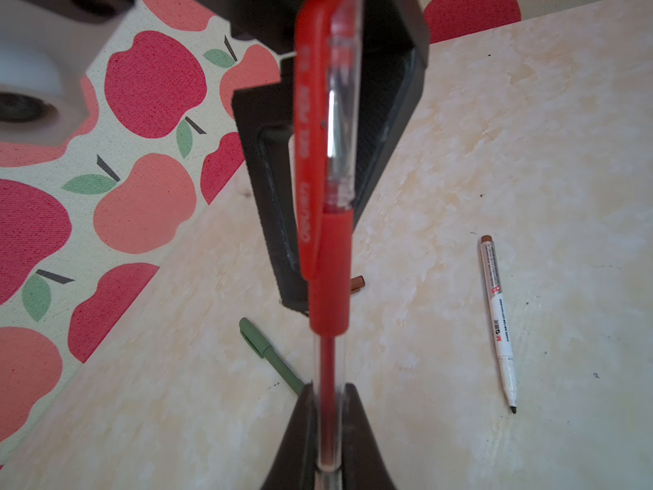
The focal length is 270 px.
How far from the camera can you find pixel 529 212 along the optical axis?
9.92 inches

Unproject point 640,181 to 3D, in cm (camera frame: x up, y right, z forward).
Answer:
(4.9, 26.0, 22.4)

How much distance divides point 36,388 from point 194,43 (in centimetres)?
62.6

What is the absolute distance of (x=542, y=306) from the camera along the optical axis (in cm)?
20.8

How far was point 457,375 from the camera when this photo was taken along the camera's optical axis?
0.210m

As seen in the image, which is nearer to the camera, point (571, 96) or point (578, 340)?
point (578, 340)

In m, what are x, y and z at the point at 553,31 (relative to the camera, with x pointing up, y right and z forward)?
(0.280, 0.318, 0.375)

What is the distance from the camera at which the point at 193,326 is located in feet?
1.238

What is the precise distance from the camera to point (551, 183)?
10.15 inches

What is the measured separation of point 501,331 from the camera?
20.4 cm

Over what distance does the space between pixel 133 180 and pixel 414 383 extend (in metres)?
0.547

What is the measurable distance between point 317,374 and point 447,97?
44.3 cm

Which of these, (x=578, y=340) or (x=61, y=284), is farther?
(x=61, y=284)

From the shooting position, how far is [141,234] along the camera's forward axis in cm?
51.7

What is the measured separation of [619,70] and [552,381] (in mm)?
330

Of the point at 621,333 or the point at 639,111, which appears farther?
the point at 639,111

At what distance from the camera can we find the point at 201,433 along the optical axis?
0.928 ft

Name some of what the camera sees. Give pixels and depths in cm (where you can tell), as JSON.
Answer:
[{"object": "maroon-brown cap", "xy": [357, 283]}, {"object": "dark green pen", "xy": [269, 353], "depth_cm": 28.5}, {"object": "red pen", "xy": [327, 296]}, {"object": "red cap", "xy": [306, 127]}, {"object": "white brown-tipped pen", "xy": [497, 317], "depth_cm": 21.0}]
